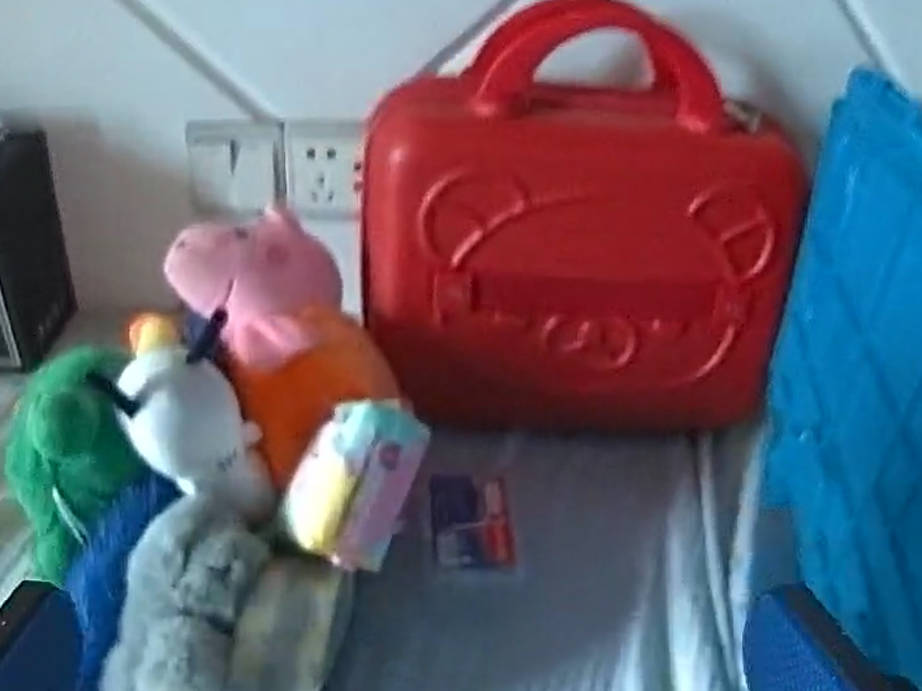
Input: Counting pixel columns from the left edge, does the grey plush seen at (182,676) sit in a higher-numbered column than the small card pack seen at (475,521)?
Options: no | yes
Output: no
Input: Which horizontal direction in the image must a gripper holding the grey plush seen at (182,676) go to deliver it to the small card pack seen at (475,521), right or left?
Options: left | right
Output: right
